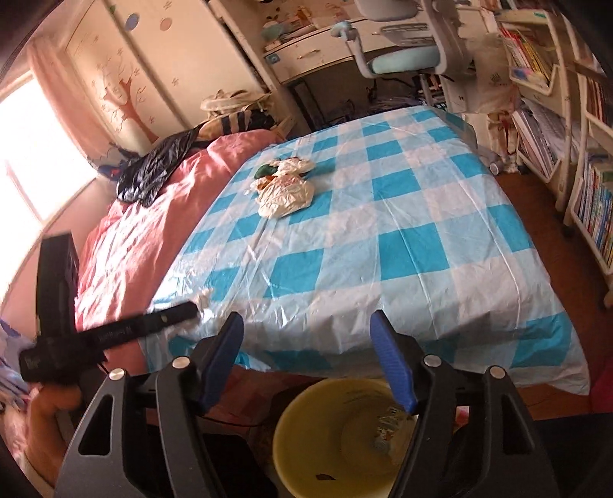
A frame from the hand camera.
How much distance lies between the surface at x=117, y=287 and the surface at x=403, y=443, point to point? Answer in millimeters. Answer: approximately 636 mm
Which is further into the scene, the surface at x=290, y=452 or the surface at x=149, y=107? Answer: the surface at x=149, y=107
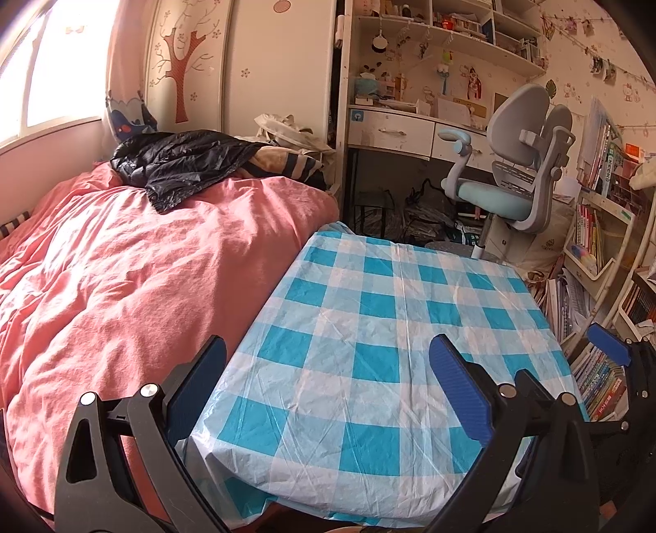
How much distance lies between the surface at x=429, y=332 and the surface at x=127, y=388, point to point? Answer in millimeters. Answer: approximately 378 mm
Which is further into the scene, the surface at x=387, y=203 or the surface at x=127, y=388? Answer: the surface at x=387, y=203
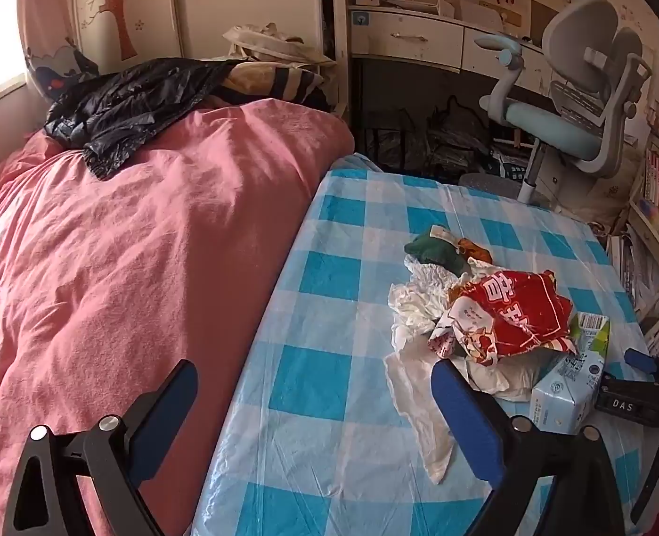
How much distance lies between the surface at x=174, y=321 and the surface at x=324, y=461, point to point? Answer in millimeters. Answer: approximately 152 mm
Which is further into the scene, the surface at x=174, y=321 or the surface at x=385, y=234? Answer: the surface at x=385, y=234
